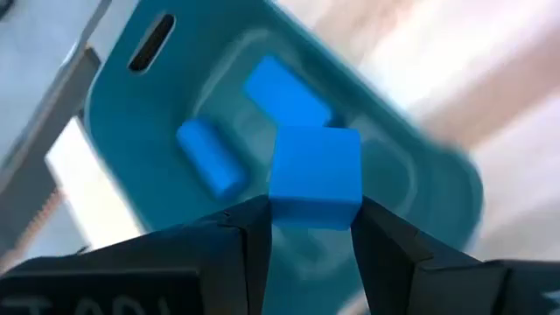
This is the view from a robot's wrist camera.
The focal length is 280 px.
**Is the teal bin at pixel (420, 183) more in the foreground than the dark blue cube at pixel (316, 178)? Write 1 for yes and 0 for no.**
0

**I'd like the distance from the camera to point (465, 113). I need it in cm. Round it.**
17 cm

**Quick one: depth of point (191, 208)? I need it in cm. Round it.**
21 cm

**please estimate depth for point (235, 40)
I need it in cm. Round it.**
22 cm

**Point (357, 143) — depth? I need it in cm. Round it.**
10 cm

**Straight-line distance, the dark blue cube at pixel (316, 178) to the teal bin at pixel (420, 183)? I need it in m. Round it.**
0.11 m

